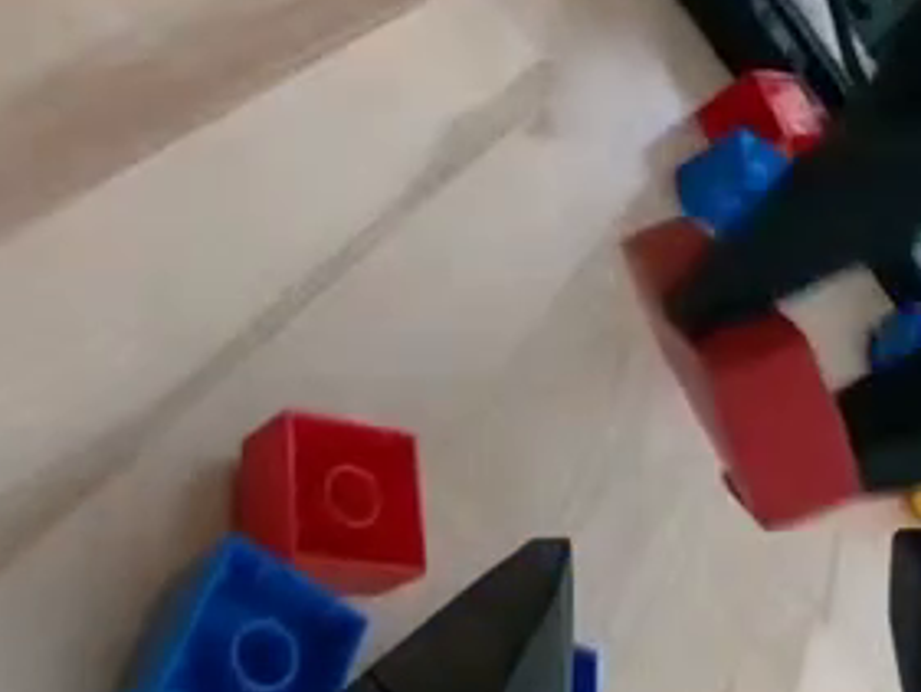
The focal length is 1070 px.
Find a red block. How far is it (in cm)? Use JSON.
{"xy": [329, 470], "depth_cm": 21.4}
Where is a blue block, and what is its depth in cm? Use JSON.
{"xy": [250, 647], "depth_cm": 19.0}
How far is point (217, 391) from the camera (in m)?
0.227
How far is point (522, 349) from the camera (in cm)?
30.6
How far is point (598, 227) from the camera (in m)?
0.360
